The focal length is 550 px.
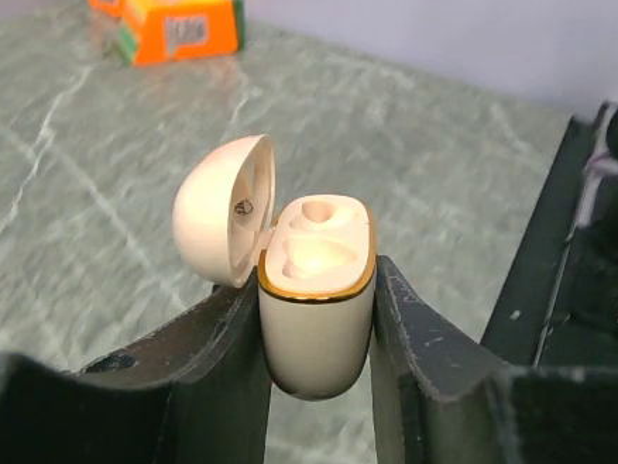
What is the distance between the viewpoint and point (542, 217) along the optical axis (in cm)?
47.9

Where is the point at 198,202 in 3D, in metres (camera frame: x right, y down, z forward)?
(-0.020, -0.005, 0.101)

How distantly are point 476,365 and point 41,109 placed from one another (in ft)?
1.915

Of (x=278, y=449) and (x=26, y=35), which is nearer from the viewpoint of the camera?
(x=278, y=449)

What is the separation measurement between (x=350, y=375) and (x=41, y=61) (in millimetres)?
660

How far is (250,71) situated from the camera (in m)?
0.659

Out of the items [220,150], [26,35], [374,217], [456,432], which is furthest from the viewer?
[26,35]

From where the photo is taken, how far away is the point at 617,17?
0.582 metres

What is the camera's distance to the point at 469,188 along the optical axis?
49.9cm

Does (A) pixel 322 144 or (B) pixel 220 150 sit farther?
(A) pixel 322 144

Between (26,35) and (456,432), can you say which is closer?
(456,432)

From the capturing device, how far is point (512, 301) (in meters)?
0.406

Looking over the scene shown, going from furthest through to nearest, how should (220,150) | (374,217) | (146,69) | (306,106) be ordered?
1. (146,69)
2. (306,106)
3. (374,217)
4. (220,150)

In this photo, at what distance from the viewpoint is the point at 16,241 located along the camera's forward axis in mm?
417

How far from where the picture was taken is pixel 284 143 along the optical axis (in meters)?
0.541

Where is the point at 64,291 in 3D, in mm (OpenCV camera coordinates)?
(-163, 39, 384)

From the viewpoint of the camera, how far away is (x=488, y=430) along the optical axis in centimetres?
3.8

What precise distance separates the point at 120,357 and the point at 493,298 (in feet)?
1.161

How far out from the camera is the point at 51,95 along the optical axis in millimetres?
586

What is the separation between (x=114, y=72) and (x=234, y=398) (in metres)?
0.613

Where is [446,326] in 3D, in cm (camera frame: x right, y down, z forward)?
(2.4, 1.6, 9.5)

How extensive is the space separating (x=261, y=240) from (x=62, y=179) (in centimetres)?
40.9

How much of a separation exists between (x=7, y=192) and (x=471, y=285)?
0.375 m
